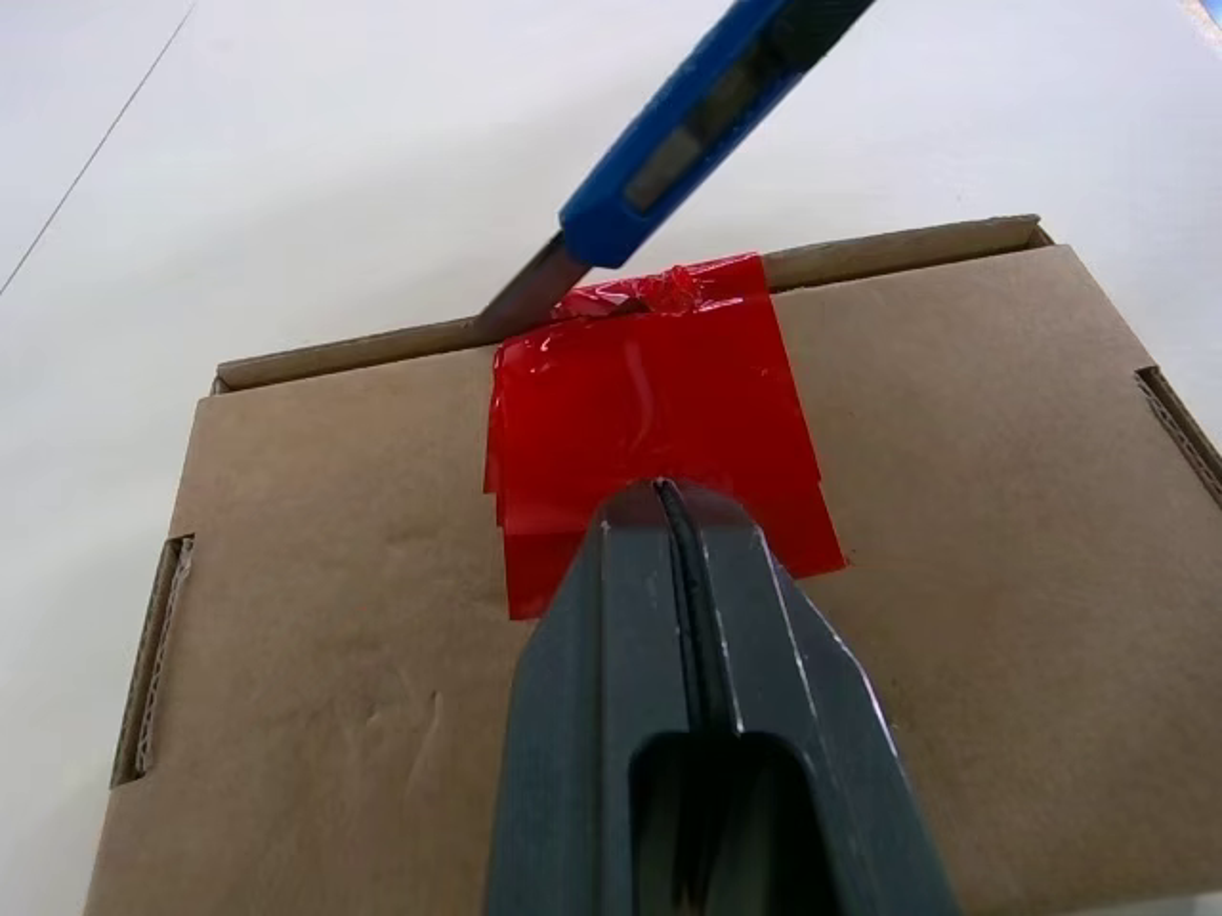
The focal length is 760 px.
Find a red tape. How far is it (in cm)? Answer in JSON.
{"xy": [676, 390], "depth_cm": 11.5}
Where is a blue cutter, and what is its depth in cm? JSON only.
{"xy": [625, 189], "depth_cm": 11.5}
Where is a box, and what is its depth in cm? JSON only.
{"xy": [1020, 476], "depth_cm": 10.6}
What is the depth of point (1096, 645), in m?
0.09
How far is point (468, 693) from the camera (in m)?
0.09
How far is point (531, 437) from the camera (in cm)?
11.4
